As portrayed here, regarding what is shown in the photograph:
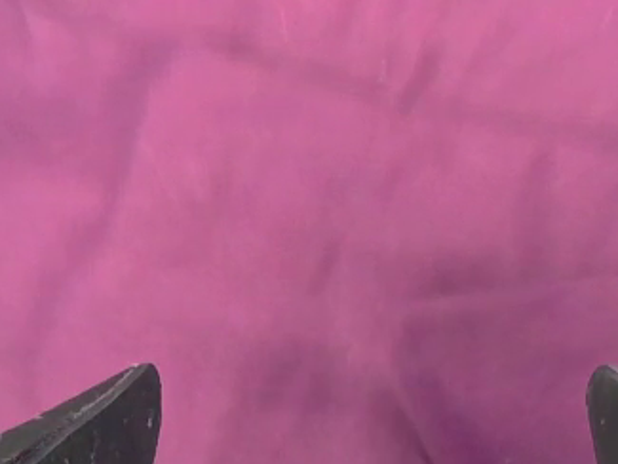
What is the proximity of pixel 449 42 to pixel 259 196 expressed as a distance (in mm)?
74

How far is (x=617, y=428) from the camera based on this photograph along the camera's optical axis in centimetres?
12.4

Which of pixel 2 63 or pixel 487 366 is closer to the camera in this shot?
pixel 487 366

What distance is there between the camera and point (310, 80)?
23.7 cm

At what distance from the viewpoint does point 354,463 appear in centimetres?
21.8

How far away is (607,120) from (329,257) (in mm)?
90

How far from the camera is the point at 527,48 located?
21.7 cm

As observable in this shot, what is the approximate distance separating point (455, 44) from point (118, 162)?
11.4 centimetres

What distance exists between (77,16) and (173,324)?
110mm

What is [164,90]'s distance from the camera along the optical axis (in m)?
0.25

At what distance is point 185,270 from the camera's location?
0.24 metres

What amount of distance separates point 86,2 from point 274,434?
0.16m

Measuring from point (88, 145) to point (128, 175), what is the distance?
0.02 metres

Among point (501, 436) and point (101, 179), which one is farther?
point (101, 179)

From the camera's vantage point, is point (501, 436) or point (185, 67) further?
point (185, 67)

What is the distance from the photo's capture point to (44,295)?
0.26m

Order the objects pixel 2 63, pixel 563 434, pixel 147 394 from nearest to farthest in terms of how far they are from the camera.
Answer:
pixel 147 394
pixel 563 434
pixel 2 63

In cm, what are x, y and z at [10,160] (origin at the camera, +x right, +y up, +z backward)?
(-10.1, 2.4, -26.6)

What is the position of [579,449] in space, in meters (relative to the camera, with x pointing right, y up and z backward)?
(0.076, -0.061, -0.199)

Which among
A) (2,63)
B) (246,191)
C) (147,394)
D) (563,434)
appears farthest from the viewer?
(2,63)

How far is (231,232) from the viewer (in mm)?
239

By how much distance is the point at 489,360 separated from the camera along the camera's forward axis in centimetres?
21.0

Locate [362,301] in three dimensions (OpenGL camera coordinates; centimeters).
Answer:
(1.6, -2.1, -22.3)
